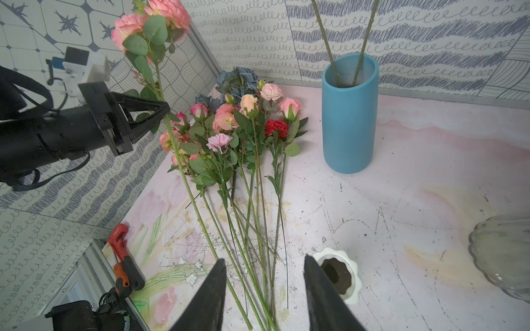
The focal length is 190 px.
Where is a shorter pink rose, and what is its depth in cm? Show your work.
Position in the image: (271, 92)
Edge pixels: (261, 91), (282, 92)
Size in pixels = √((282 − 261)² + (92 − 91)²) = 21 px
Actual size ≈ 5.8 cm
Depth = focal length × actual size / size in pixels = 190 × 5.8 / 21 = 52.5 cm
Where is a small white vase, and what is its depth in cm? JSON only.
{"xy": [350, 297], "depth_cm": 17.5}
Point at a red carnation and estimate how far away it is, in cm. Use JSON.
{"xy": [273, 125], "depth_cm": 45.9}
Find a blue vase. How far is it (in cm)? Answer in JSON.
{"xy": [348, 104], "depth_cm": 25.3}
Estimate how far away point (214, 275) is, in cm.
8.0
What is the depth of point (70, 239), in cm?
56.1
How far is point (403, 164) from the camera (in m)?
0.376
